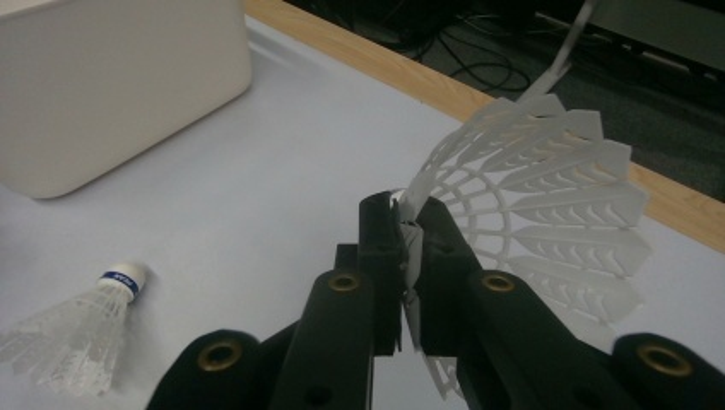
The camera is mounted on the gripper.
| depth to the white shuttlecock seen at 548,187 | 151 millimeters. |
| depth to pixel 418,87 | 480 millimeters. |
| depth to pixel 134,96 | 305 millimeters. |
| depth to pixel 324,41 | 534 millimeters. |
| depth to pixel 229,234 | 306 millimeters. |
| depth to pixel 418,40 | 1700 millimeters. |
